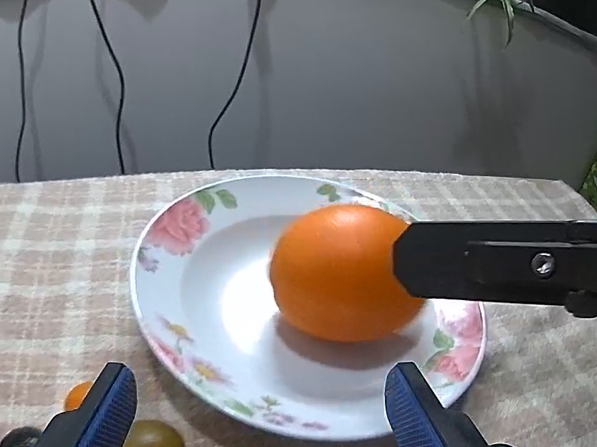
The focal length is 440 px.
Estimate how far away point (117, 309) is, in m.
0.216
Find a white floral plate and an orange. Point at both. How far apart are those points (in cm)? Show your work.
White floral plate: at (207, 316), depth ≈ 20.6 cm
Orange: at (335, 284), depth ≈ 17.3 cm
Gap across the image ≈ 5.7 cm
Depth gap = 20.6 − 17.3 = 3.3 cm
Total distance = √(gap across the image² + depth gap²) = √(5.7² + 3.3²) = 6.6 cm
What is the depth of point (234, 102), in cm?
48.2
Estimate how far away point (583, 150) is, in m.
0.661
